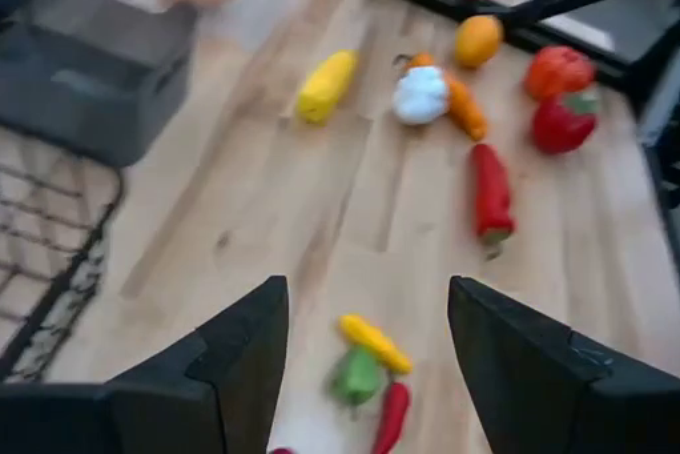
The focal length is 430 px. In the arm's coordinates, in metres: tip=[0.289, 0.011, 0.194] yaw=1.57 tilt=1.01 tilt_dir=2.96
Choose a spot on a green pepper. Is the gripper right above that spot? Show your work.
Green pepper: pixel (358, 381)
Spot straight below the gripper: (256, 436)
Gap right in the image ≈ 0.059 m
Gap up in the image ≈ 0.031 m
Image right, in the arm's axes = (cos(yaw), sin(yaw)) = (cos(1.57), sin(1.57)) = (0.001, 1.000)
Image up, in the arm's axes = (-sin(yaw), cos(yaw)) = (-1.000, 0.001)
Move = gap right * image right + gap up * image up = 0.059 * (0.001, 1.000) + 0.031 * (-1.000, 0.001) = (-0.031, 0.059) m
Target = tip + move = (0.289, 0.011) + (-0.031, 0.059) = (0.258, 0.070) m
Distance to move = sqrt((-0.031)^2 + 0.059^2) = 0.067 m
Lined up (within 0.02 m)? 0.067 >= 0.02, so no
